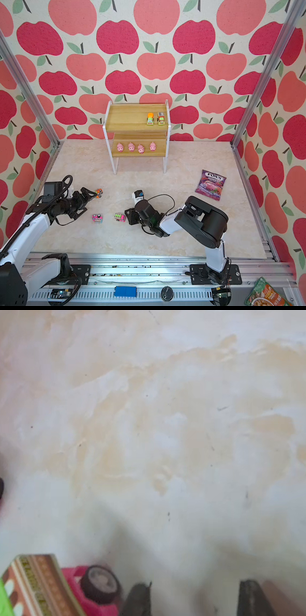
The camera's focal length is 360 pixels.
How far away from the viewer does point (25, 373) sit?
~0.21m
Give the depth of point (222, 446) relative to the camera.
~0.12m
Point (57, 393) vs point (258, 448): is the first one nearer the camera?
no
